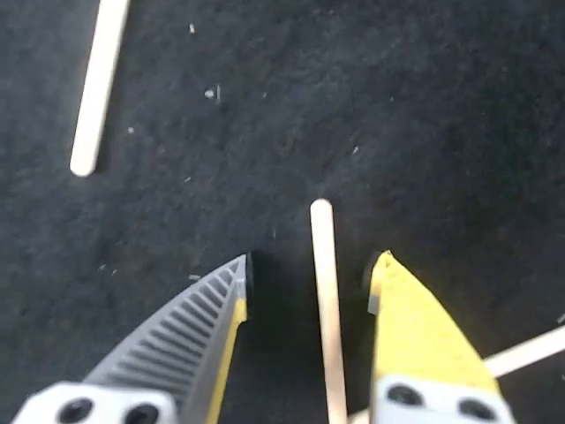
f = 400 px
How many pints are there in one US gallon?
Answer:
Eight pints
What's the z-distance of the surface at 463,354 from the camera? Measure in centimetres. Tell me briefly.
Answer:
That's 8.6 centimetres.
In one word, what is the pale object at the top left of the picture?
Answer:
Stick
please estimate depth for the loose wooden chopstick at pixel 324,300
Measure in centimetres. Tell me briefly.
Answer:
I'd estimate 12.2 centimetres.
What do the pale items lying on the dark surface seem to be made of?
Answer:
Wood, by the look of it
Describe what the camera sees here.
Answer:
Several thin, pale sticks lie scattered on a dark surface dotted with small light specks. Two gripper fingers, with grey and yellow parts, reach in from the bottom, and one of the sticks lies in the gap between them.
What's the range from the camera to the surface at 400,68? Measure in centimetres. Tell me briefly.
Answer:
Looks like 10.6 centimetres.
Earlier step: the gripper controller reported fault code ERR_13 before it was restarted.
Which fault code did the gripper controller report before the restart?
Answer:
The gripper controller reported fault code ERR_13.
